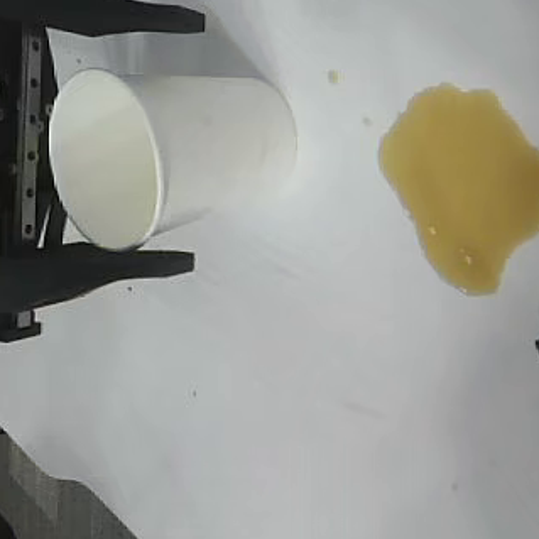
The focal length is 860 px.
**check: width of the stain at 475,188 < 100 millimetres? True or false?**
True.

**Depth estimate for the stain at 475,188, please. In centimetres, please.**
30.1 centimetres.

